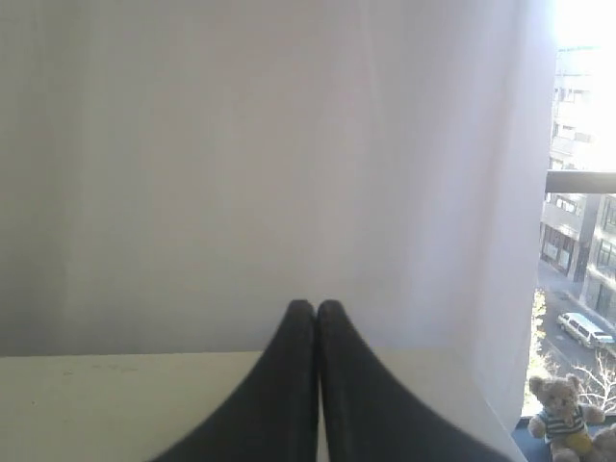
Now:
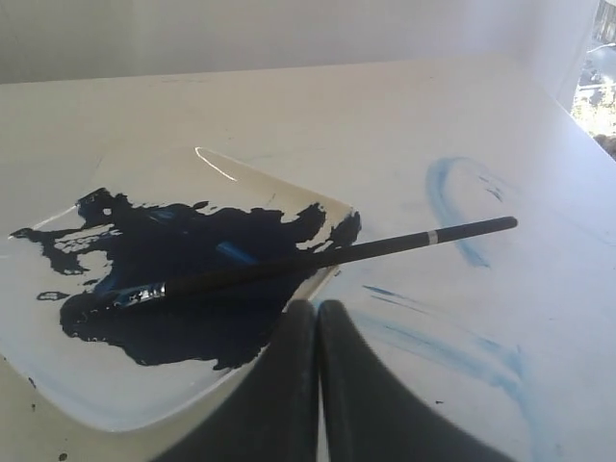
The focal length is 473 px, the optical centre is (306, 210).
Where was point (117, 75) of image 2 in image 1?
[37, 343]
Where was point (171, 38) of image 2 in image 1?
[106, 311]
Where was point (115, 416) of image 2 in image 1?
out of view
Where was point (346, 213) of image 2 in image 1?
out of view
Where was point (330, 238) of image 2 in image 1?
out of view
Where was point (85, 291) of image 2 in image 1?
out of view
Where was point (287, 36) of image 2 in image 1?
[230, 315]
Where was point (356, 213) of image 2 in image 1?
out of view
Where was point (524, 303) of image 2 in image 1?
out of view
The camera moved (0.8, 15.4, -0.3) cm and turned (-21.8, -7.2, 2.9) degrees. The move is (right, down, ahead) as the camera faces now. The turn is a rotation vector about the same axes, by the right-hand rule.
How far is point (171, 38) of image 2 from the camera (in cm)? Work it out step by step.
In image 1: (106, 311)
Lens distortion: small
With the camera's turn undone = (106, 311) rotated by (21.8, 7.2, -2.9) degrees = (176, 136)
Disparity in y = 136 - 38 = 98 px
Pixels from centre = 136 - 210 = -74 px
Depth = (focal length * move down - pixels from centre * move ahead) / disparity = (473 * 15.4 - (-74) * (-0.3)) / 98 = (7284.2 - 22.2) / 98 = 7262 / 98 = 74.1 cm
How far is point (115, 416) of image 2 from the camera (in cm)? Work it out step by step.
In image 1: out of view, so can't triangulate
Estimated depth: about 26.8 cm
